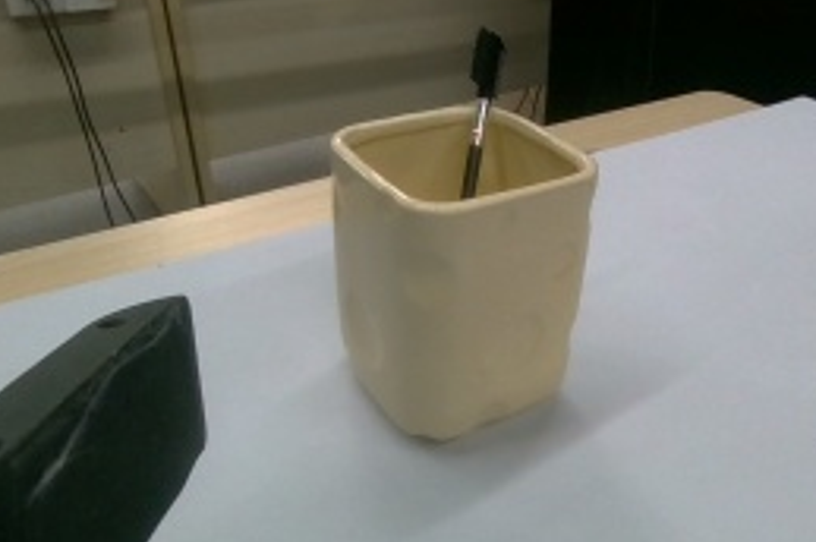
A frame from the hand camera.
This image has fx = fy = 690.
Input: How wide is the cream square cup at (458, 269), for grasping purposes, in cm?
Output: 9.6 cm
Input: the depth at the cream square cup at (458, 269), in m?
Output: 0.223 m
